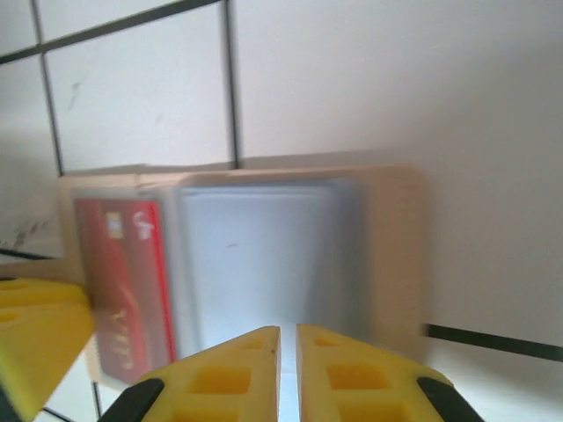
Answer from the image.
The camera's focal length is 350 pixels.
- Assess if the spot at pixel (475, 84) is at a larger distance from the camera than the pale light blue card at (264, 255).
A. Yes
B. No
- B
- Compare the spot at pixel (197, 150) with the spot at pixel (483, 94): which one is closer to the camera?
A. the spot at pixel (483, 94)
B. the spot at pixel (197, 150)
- A
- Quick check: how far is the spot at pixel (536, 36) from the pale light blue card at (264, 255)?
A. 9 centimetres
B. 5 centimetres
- A
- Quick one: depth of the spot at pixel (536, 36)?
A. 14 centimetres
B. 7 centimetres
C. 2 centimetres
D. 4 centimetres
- B
